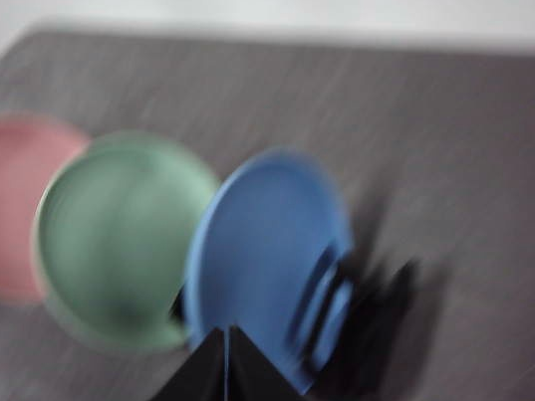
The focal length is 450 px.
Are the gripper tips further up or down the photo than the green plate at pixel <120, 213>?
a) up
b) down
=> b)
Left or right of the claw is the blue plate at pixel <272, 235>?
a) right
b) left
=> a)
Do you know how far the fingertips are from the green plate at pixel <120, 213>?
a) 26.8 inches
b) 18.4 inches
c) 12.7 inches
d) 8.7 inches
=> c)
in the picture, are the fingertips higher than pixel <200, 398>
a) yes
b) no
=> a)
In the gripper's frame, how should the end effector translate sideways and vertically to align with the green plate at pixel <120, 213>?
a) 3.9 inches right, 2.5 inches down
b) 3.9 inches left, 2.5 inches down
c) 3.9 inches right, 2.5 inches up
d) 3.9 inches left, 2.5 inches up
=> b)
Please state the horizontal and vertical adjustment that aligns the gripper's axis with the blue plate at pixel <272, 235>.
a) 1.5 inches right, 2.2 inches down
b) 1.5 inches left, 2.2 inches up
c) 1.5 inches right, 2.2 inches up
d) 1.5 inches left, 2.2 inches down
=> a)
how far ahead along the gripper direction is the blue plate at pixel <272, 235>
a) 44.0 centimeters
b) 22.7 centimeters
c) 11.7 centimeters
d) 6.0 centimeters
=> b)
